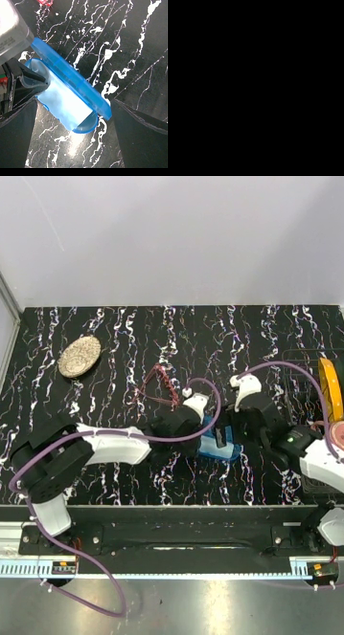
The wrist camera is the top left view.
(1) Distance of the surface at (x=49, y=31) from the lens? Round it. Spell it out.
Solution: twenty-five centimetres
(2) camera distance: the light blue cloth at (x=63, y=101) less than the surface at (x=143, y=153)? (yes/no)
Solution: no
(3) please estimate depth for the surface at (x=166, y=25)
Round it. Spell it out.
Solution: twenty-four centimetres
(4) If I drew a straight line from the surface at (x=166, y=25) to the light blue cloth at (x=63, y=101), how long would it be? Round it. Spell it out.
Solution: twenty-two centimetres
